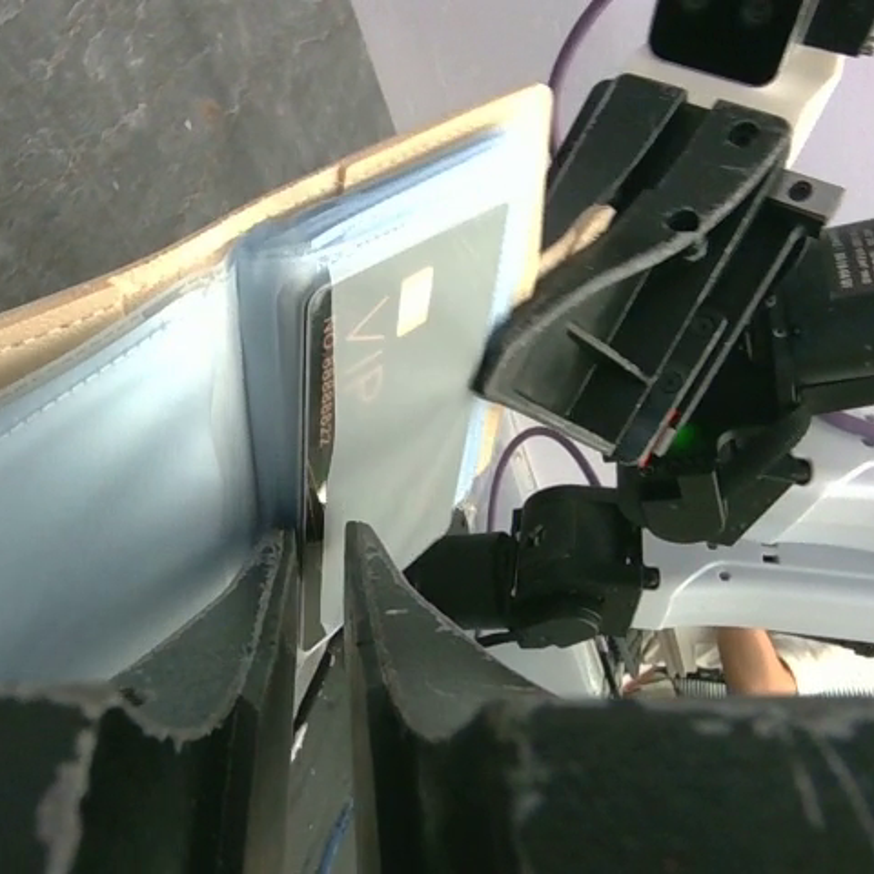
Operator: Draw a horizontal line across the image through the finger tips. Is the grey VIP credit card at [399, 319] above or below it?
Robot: above
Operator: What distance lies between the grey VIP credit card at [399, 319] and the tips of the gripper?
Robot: approx. 44 mm
